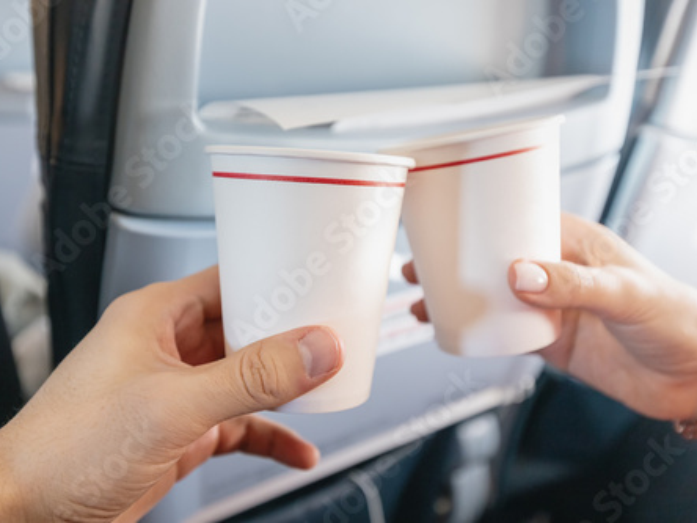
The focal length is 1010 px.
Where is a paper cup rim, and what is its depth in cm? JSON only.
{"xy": [314, 154], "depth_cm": 34.4}
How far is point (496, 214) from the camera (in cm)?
38.4
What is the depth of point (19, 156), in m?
0.425
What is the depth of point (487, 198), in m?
0.381
